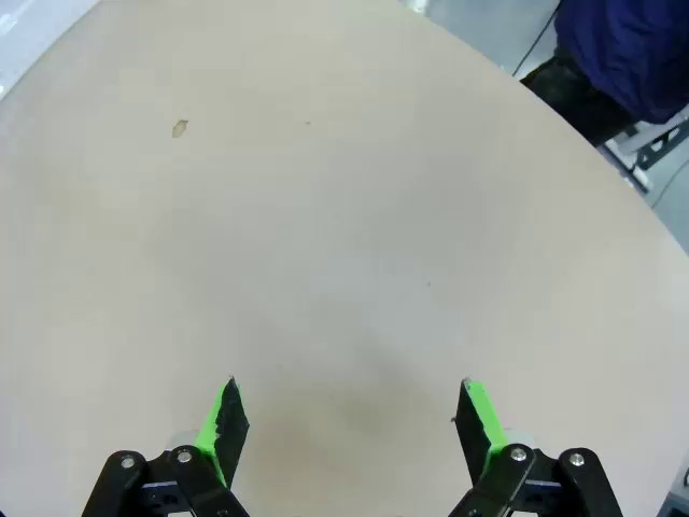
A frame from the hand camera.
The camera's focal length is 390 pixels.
- the spot at pixel (x=73, y=257) observed depth: 23cm.
- the spot at pixel (x=559, y=279) observed depth: 28cm.
- the spot at pixel (x=631, y=40) observed depth: 39cm.
- the spot at pixel (x=6, y=301) observed depth: 22cm.
- the spot at pixel (x=172, y=432) observed depth: 22cm.
- the spot at pixel (x=402, y=466) observed depth: 24cm.
